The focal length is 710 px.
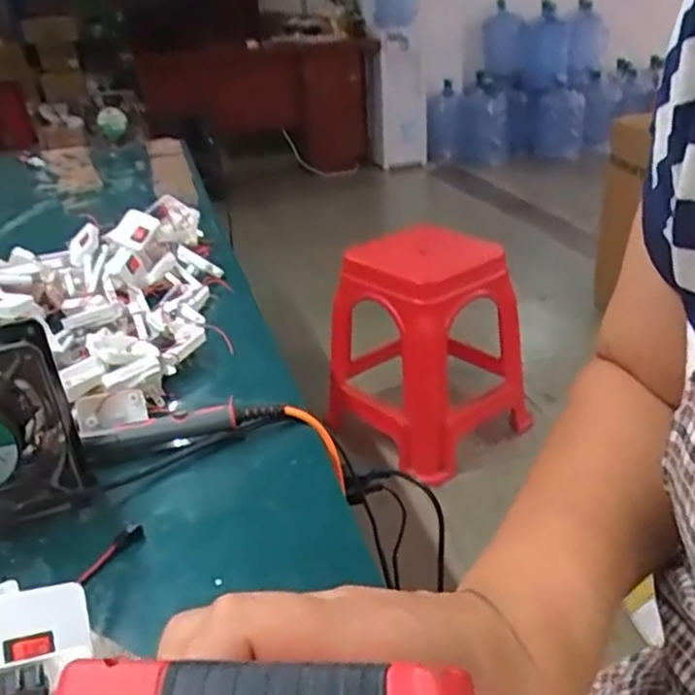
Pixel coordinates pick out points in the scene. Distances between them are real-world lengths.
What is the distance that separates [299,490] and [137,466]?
11.2 cm

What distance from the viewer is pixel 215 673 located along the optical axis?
0.137 metres

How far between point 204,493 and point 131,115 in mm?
1246

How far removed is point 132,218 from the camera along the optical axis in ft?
2.472

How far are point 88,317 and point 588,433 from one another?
0.451m

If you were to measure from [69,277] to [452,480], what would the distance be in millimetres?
1049

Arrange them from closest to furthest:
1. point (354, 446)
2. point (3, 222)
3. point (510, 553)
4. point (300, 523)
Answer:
point (510, 553), point (300, 523), point (3, 222), point (354, 446)

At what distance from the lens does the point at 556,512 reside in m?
0.291

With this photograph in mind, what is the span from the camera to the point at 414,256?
4.995ft

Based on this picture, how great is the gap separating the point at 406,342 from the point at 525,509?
1.196m

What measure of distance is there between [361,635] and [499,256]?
1416mm

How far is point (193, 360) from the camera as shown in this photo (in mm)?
621

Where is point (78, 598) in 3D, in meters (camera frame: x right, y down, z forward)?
(-0.124, 0.116, 0.326)

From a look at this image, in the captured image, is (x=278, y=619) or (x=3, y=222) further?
(x=3, y=222)

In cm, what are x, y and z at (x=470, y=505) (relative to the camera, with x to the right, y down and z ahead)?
(26.9, 34.6, 154.6)

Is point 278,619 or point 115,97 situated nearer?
point 278,619

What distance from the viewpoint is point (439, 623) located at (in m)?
0.199

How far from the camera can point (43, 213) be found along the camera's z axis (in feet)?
3.636

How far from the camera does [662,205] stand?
0.285 meters

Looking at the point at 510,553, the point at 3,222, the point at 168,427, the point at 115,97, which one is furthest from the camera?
the point at 115,97

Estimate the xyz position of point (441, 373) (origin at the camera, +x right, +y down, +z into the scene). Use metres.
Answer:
(0.201, 0.055, 1.513)

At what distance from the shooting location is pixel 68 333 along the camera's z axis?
2.023 feet

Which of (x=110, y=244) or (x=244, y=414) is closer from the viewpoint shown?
(x=244, y=414)
